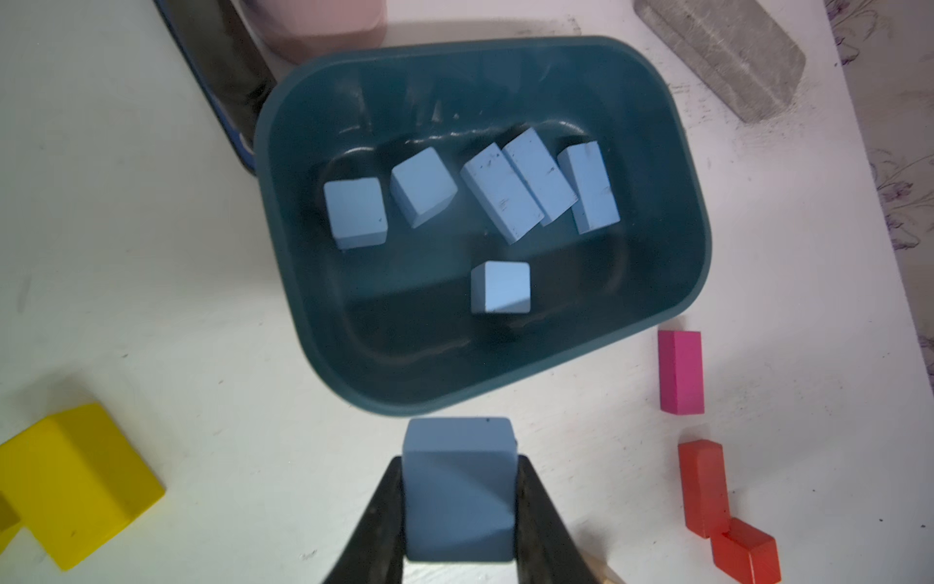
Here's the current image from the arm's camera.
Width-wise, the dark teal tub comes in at 6.5 inches.
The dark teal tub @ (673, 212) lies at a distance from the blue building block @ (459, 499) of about 8.9 inches.
